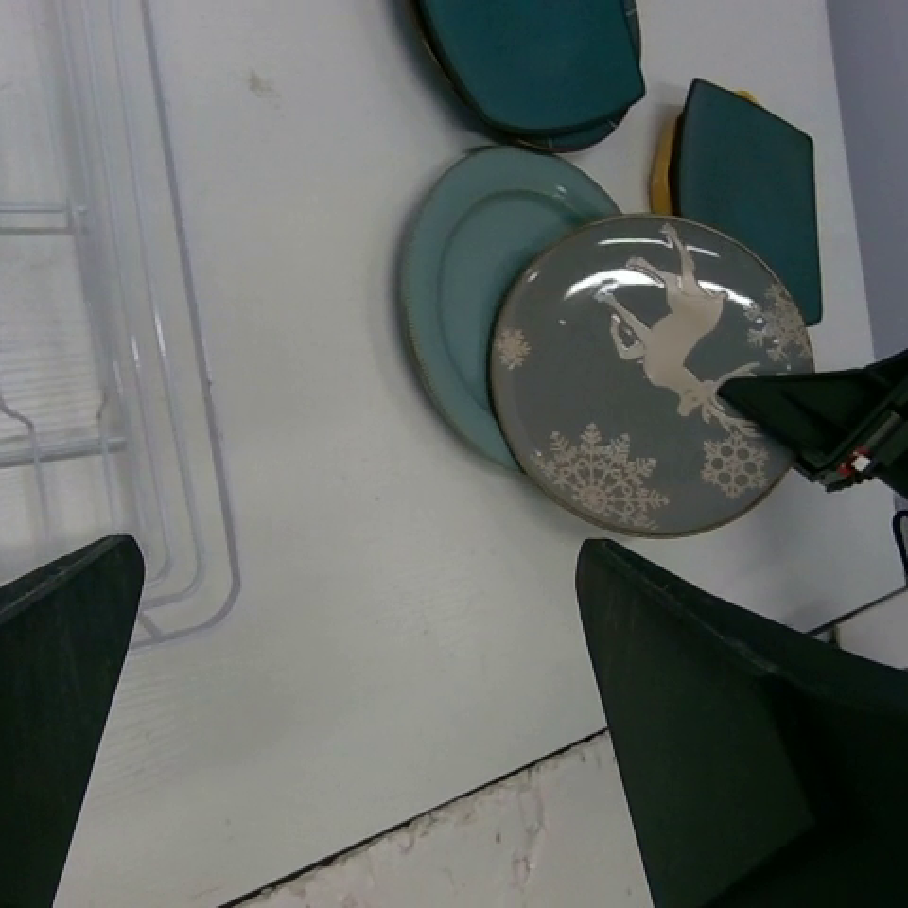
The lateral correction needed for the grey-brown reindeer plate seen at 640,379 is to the right.
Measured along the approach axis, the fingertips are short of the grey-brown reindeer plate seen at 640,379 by 27 cm.
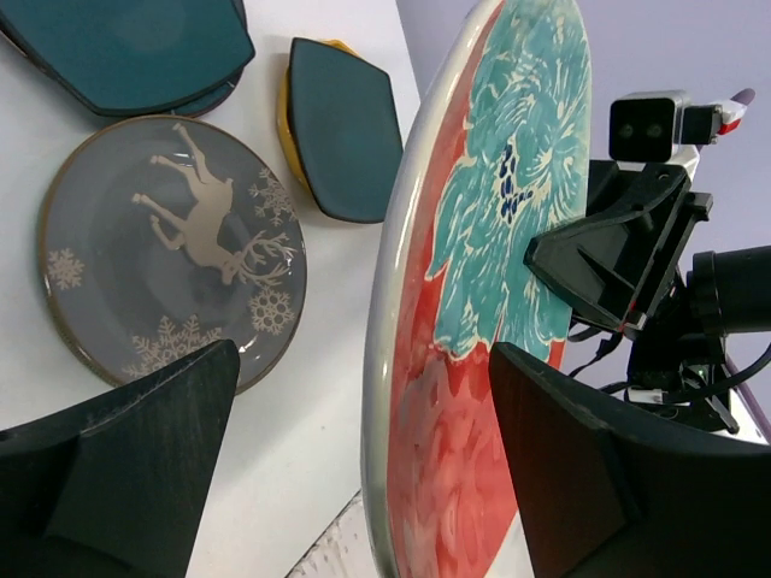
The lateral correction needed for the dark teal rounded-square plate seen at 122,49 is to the left.
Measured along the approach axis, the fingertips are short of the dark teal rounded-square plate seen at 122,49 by 24 cm.
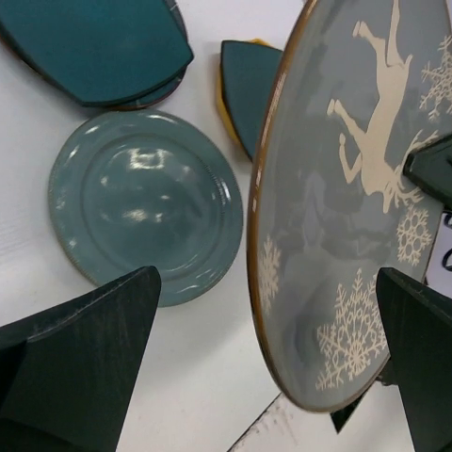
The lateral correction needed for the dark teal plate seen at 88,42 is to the left.
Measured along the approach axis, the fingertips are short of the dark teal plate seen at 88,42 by 29 cm.
